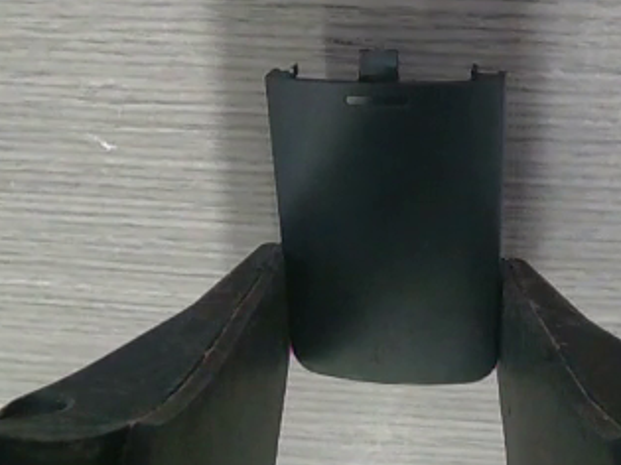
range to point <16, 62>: 5.8 inches
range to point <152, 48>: 5.6 inches
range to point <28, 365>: 7.3 inches
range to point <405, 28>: 5.1 inches
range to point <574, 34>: 5.0 inches
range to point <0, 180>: 6.3 inches
